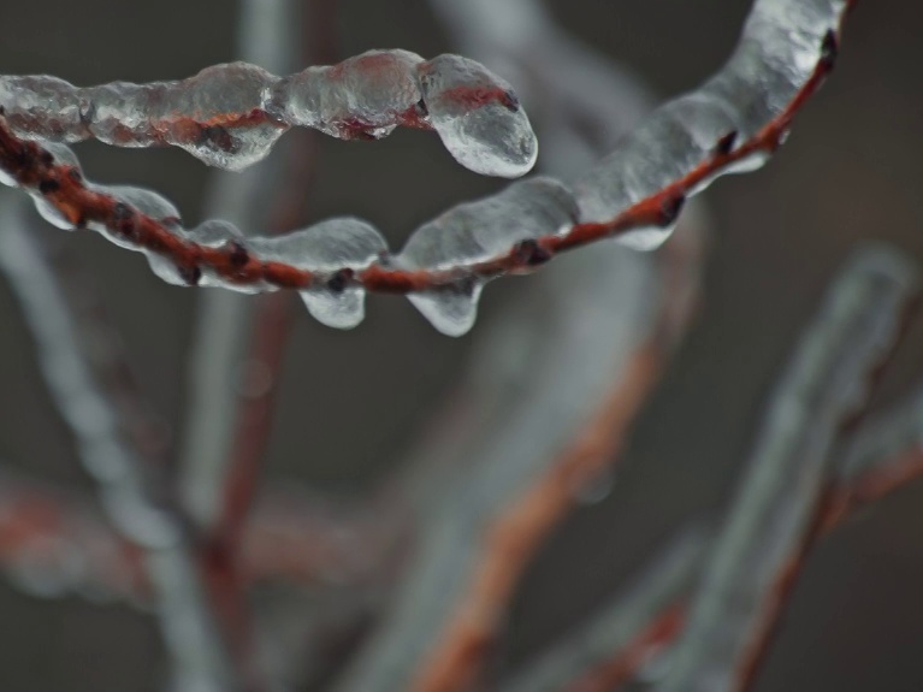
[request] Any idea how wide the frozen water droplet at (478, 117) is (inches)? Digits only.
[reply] 0.4
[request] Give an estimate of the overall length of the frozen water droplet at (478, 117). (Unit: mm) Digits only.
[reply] 16
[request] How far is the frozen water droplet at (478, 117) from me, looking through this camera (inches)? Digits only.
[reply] 9.0
